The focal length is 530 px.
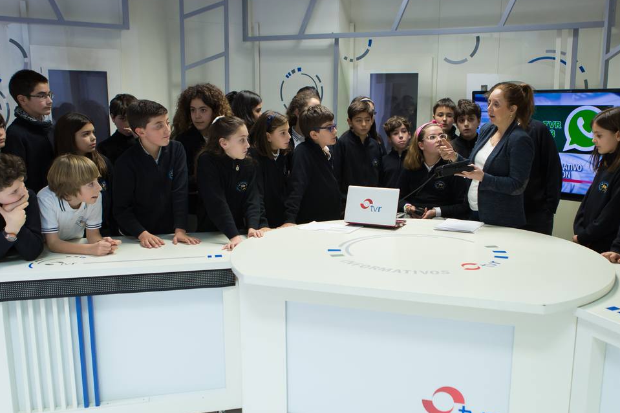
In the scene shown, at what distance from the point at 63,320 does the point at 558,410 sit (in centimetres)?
205

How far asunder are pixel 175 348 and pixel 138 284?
35cm

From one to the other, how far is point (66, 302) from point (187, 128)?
1538 millimetres

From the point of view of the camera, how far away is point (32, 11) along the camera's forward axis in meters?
5.35

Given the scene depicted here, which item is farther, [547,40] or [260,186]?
[547,40]

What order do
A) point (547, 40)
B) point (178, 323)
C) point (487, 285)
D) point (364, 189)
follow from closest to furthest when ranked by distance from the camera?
point (487, 285) → point (178, 323) → point (364, 189) → point (547, 40)

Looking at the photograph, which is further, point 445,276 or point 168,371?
point 168,371

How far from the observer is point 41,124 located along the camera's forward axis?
311cm

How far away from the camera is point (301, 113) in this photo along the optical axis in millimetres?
3236

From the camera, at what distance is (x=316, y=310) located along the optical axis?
83.1 inches

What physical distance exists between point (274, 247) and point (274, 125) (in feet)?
3.12

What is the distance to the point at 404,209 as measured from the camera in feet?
11.3

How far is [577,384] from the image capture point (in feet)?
5.80

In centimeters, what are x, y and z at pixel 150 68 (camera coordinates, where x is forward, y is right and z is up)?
(599, -173, 150)

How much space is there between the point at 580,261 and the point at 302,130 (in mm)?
1739

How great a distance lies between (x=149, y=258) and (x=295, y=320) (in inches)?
29.2

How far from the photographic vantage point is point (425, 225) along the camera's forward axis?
2931 millimetres

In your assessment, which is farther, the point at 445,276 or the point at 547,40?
the point at 547,40

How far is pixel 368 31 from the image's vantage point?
5.66m

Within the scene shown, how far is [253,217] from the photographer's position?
2.93m

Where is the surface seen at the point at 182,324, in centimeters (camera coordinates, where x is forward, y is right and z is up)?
(244, -57, -53)

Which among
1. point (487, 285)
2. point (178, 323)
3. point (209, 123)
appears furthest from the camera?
point (209, 123)

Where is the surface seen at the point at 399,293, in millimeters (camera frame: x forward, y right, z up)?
(1794, 310, -298)
